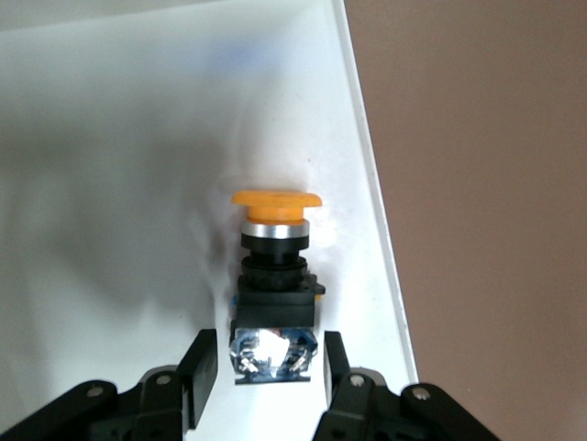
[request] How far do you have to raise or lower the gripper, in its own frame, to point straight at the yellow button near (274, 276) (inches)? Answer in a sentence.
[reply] In end-effector coordinates, the vertical delta from the gripper's pointing axis to the yellow button near (274, 276) is 1.5 inches up.
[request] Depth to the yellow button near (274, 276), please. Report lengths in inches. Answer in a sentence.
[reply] The yellow button near (274, 276) has a depth from the camera of 6.0 inches.
